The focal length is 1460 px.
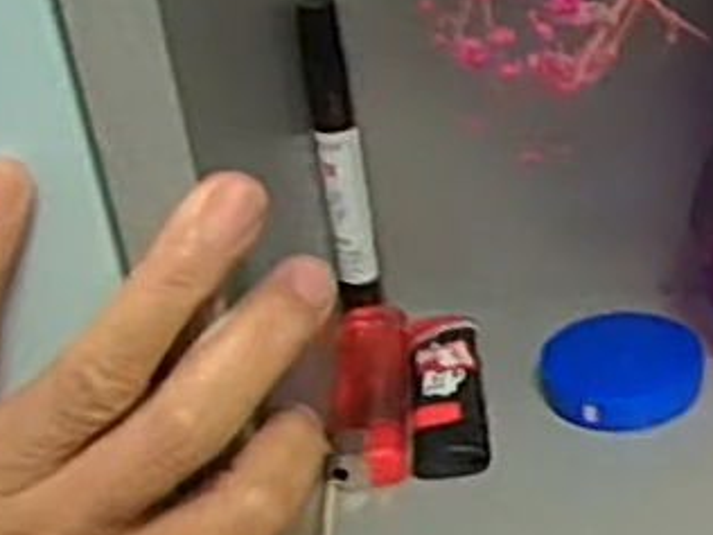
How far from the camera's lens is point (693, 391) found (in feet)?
1.447

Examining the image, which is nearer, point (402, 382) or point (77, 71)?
point (77, 71)

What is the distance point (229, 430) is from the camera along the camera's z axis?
0.317 m

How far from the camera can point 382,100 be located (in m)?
0.474

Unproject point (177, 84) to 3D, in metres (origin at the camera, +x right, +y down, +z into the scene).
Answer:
(-0.035, -0.036, 0.298)

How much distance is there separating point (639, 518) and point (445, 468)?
58 mm

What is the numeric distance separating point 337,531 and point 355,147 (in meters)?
0.129

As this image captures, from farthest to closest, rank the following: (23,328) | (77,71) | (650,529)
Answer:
(650,529) → (23,328) → (77,71)

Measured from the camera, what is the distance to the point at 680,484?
16.51 inches

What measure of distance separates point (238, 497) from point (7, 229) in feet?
0.247

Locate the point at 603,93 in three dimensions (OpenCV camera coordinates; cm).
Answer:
(8.1, -5.7, 47.5)

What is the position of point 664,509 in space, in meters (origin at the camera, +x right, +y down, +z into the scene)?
(0.089, 0.070, 0.416)

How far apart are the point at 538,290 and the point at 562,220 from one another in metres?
0.025

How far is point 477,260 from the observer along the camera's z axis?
0.466 metres

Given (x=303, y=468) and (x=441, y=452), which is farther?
(x=441, y=452)

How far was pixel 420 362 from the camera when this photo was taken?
17.86 inches

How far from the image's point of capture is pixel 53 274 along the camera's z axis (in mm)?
329

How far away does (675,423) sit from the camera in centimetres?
43.2

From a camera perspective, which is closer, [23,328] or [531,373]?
[23,328]

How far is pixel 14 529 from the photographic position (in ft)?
1.040

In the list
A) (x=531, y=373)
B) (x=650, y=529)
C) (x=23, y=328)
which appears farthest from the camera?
(x=531, y=373)
